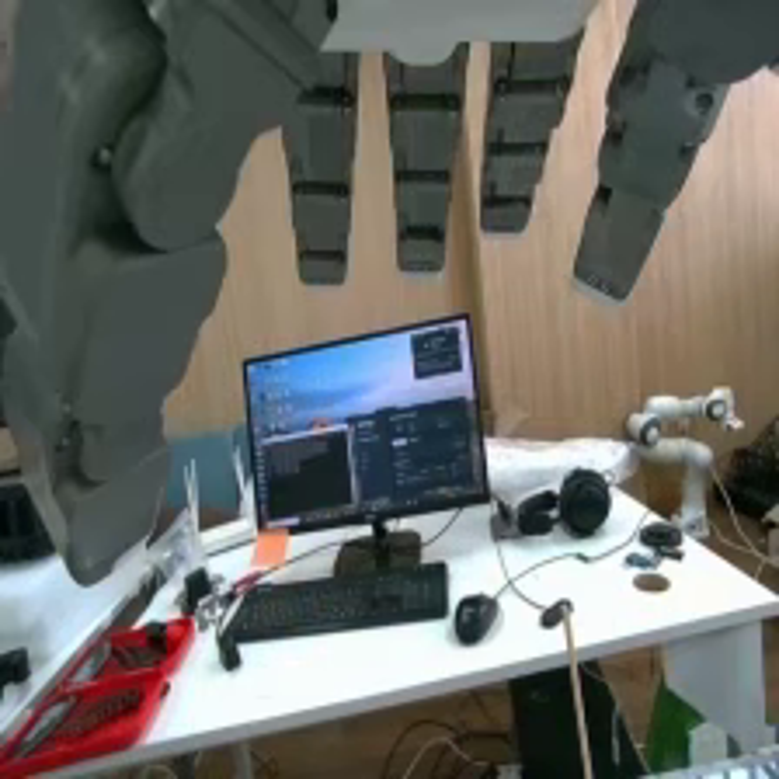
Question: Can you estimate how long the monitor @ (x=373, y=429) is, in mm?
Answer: roughly 516 millimeters

